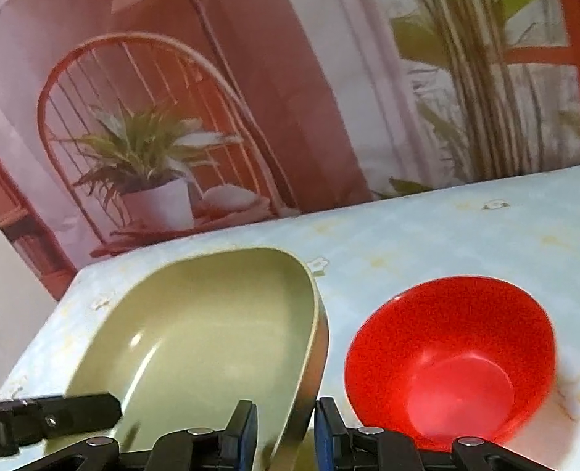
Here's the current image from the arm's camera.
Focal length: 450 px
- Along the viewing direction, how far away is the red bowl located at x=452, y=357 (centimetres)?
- Around 27.5 centimetres
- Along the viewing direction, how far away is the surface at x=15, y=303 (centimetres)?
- Around 109.3 centimetres
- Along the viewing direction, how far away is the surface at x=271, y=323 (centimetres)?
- Around 18.4 centimetres
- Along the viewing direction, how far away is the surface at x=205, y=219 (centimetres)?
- Around 72.1 centimetres
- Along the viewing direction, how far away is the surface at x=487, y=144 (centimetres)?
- Around 50.3 centimetres
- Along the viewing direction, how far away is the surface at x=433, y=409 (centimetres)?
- Around 25.6 centimetres
